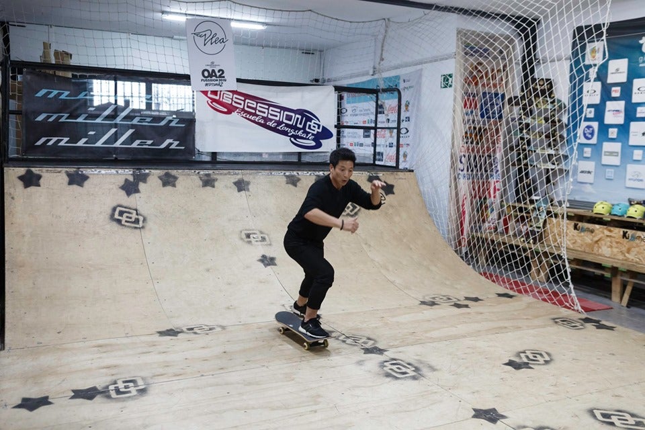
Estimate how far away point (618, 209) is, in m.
6.328
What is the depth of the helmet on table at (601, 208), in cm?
648.4
